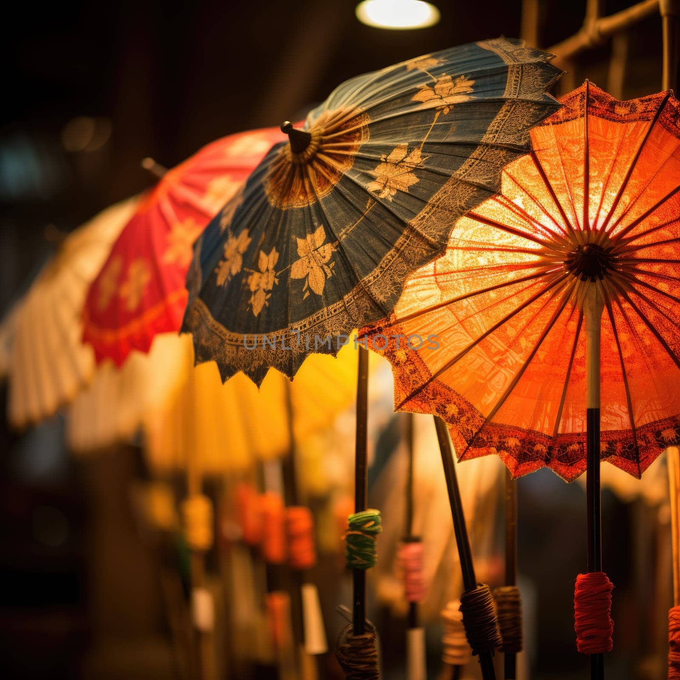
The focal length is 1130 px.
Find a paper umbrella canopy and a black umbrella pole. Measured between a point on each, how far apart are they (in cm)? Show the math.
Paper umbrella canopy: at (360, 202), depth ≈ 140.1 cm
Black umbrella pole: at (360, 485), depth ≈ 152.5 cm
Offset across the image ≈ 36.8 cm
Depth offset = 152.5 - 140.1 = 12.4 cm
Total distance = √(offset across the image² + depth offset²) = √(36.8² + 12.4²) = 38.8 cm
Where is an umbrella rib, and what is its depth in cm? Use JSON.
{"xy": [624, 374], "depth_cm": 144.9}
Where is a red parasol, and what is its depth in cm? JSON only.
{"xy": [165, 246], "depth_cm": 192.6}
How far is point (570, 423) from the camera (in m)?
1.46
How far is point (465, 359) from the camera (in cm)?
146.2
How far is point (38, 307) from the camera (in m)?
2.44
